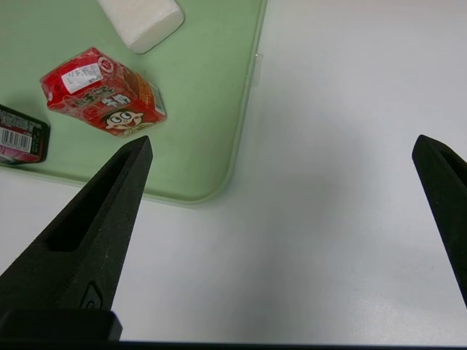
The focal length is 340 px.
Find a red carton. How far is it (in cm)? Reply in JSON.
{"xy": [97, 92], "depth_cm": 23.6}
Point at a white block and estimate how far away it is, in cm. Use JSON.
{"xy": [141, 9], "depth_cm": 30.9}
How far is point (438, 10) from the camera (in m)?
0.275
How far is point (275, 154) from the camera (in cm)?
28.1
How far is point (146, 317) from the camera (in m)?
0.277
